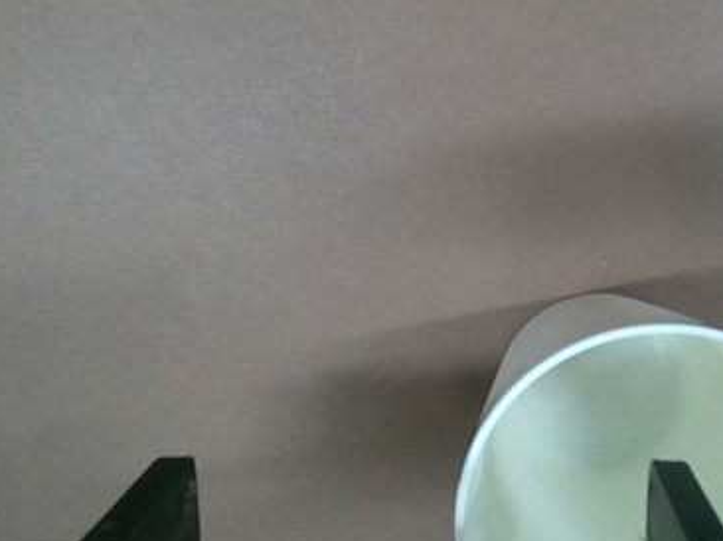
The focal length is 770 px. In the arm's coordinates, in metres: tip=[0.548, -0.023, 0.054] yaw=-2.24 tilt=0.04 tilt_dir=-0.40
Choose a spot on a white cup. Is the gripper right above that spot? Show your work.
White cup: at (611, 384)
Where the gripper would land: (438, 415)
Error right in the picture ≈ 0.050 m
Error up in the picture ≈ 0.009 m
Picture right, in the arm's axes = (cos(yaw), sin(yaw)) = (cos(-2.24), sin(-2.24)) = (-0.620, -0.784)
Picture up, in the arm's axes = (-sin(yaw), cos(yaw)) = (0.784, -0.620)
Move = error right · picture right + error up · picture up = 0.050 · (-0.620, -0.784) + 0.009 · (0.784, -0.620) = (-0.024, -0.045) m
Goal = tip + move = (0.548, -0.023) + (-0.024, -0.045) = (0.524, -0.068) m
Distance to move = √((-0.024)² + (-0.045)²) = 0.051 m
Lined up (within 0.02 m)? 0.051 ≥ 0.02, so no
